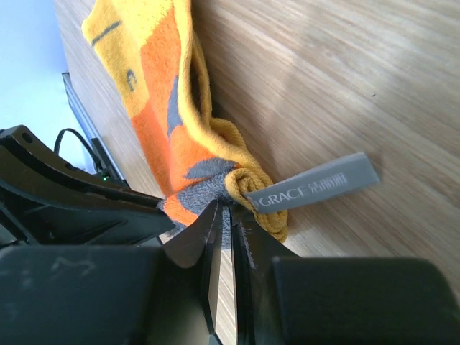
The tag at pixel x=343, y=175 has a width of 1.3 cm.
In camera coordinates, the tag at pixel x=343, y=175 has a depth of 10.0 cm.
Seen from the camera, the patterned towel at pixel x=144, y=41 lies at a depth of 16.7 cm.
